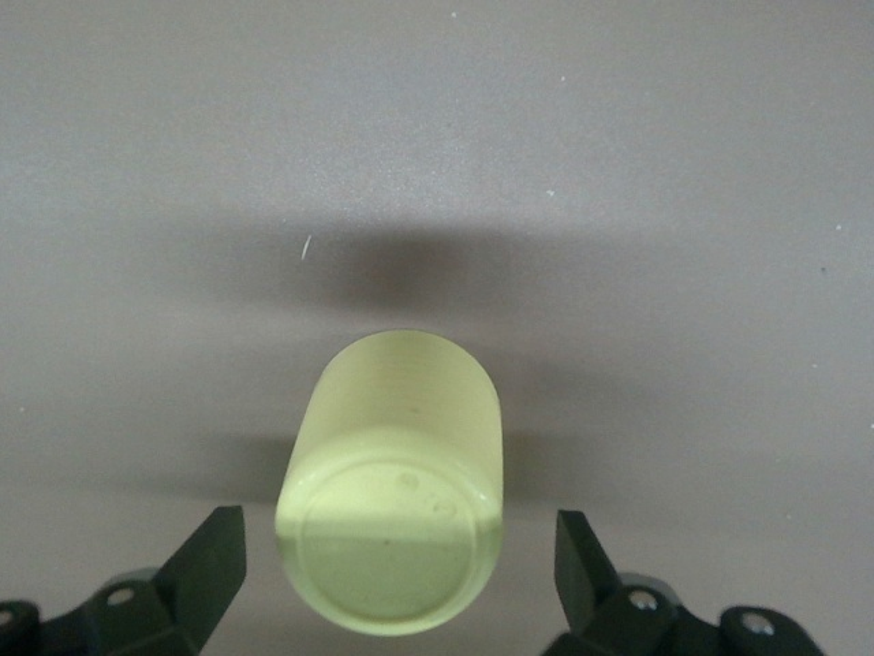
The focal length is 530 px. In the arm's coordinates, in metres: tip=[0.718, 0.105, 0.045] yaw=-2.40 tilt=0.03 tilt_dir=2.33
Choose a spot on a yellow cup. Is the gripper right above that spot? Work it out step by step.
Yellow cup: at (389, 525)
Going straight down, the gripper lands at: (405, 522)
Offset right in the picture ≈ -0.002 m
Offset up in the picture ≈ 0.019 m
Picture right, in the arm's axes = (cos(yaw), sin(yaw)) = (cos(-2.40), sin(-2.40)) = (-0.737, -0.675)
Picture up, in the arm's axes = (-sin(yaw), cos(yaw)) = (0.675, -0.737)
Move = offset right · picture right + offset up · picture up = -0.002 · (-0.737, -0.675) + 0.019 · (0.675, -0.737) = (0.014, -0.013) m
Goal = tip + move = (0.718, 0.105) + (0.014, -0.013) = (0.732, 0.092) m
Distance to move = √(0.014² + (-0.013)²) = 0.019 m
Lined up (within 0.02 m)? 0.019 < 0.02, so yes
